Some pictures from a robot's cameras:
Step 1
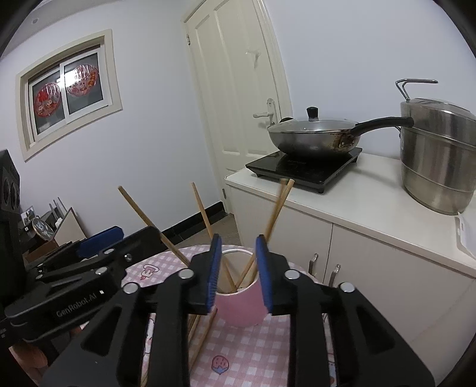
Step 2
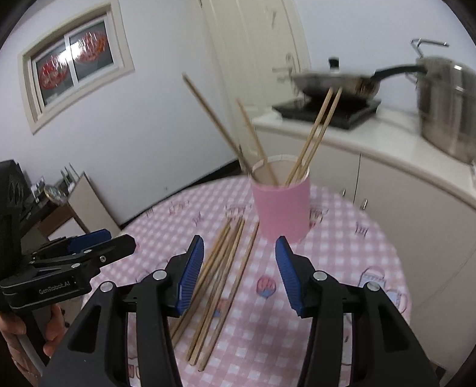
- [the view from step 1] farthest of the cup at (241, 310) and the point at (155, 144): the point at (155, 144)
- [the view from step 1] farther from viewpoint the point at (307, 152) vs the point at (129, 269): the point at (307, 152)
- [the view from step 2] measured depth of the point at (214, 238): 31.9 cm
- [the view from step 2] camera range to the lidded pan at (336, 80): 39.1 cm
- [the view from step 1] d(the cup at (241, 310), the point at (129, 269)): 34.5 cm
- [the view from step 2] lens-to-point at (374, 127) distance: 39.5 cm
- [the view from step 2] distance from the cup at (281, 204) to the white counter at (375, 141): 31.4 cm
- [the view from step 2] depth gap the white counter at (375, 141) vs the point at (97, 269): 23.2 cm
